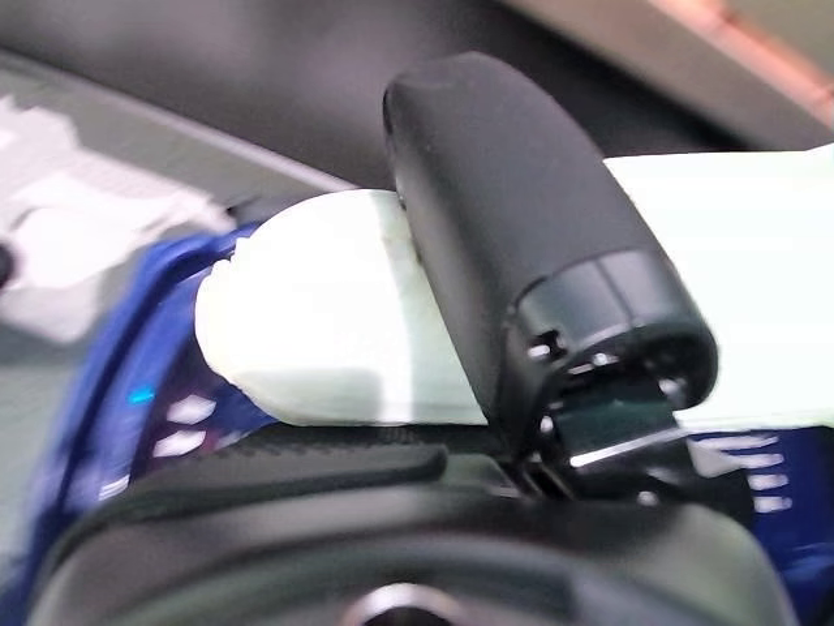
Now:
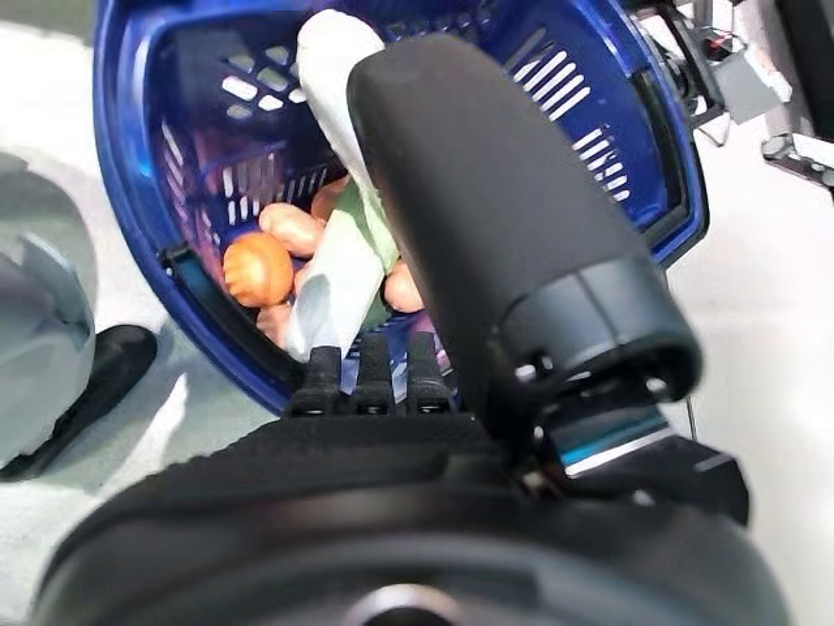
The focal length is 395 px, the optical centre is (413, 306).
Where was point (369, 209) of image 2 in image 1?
hidden
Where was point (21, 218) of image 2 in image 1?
[59, 372]
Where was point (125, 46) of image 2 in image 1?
[140, 346]
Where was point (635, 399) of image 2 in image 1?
on the gripper
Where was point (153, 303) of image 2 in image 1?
hidden
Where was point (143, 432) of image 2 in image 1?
out of view
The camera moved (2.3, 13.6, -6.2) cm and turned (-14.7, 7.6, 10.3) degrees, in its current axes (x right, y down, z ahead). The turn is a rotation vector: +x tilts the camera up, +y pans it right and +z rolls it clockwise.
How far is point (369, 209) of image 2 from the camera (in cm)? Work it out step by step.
In image 1: hidden, so can't triangulate
Depth by eye ≈ 38.3 cm
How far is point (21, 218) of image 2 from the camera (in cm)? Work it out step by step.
In image 1: (59, 372)
Lens distortion: small
With the camera's turn undone = (59, 372) rotated by (14.7, -7.6, -10.3) degrees = (-23, 346)
Parallax in y = 346 − 218 = 128 px
Pixels from centre = 346 − 306 = 40 px
Depth = (focal length × move down − pixels from centre × move ahead) / parallax = (395 × 13.6 − 40 × (-6.2)) / 128 = (5372 − (-248)) / 128 = 5620 / 128 = 43.9 cm
